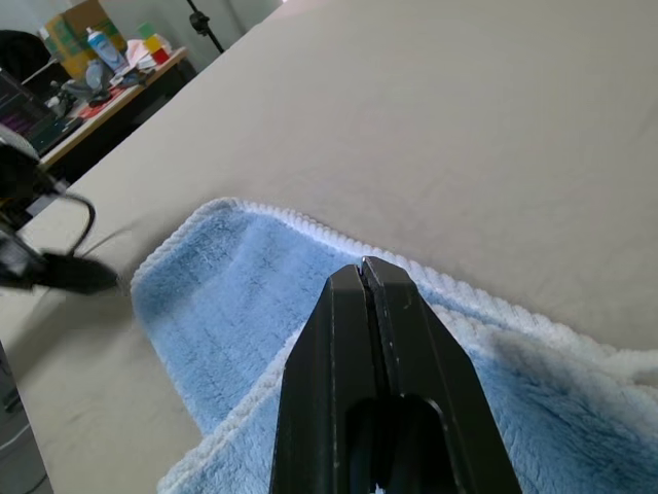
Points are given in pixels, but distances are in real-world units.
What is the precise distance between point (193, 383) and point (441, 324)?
0.157m

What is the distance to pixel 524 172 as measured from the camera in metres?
0.194

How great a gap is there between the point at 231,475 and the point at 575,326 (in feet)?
0.424

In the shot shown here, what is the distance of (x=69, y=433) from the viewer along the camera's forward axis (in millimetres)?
225

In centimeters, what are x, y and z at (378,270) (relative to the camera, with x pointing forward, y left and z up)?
(8.6, -1.2, -0.6)

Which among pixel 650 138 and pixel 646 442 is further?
pixel 650 138

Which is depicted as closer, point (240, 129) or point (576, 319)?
point (576, 319)

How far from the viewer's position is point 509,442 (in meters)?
0.103

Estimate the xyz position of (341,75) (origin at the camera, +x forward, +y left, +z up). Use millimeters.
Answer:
(386, -18, 160)

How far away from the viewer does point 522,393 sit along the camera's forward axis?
0.108 meters

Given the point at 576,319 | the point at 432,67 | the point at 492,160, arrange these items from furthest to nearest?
the point at 432,67 → the point at 492,160 → the point at 576,319

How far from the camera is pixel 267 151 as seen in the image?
1.141 feet

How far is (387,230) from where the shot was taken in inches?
8.35

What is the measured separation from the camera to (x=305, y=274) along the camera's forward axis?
0.203m

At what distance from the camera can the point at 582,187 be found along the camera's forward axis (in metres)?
0.173

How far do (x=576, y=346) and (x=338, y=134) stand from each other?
0.234 meters

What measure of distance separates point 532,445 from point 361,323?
6.6cm

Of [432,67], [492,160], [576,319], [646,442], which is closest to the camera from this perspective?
[646,442]

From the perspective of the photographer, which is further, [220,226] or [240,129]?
[240,129]

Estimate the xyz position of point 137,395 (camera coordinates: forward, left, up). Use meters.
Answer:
(0.217, 0.100, -0.082)

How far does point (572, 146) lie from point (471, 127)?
0.060 metres

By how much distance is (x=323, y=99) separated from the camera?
369 millimetres

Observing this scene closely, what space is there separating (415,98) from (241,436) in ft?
0.805
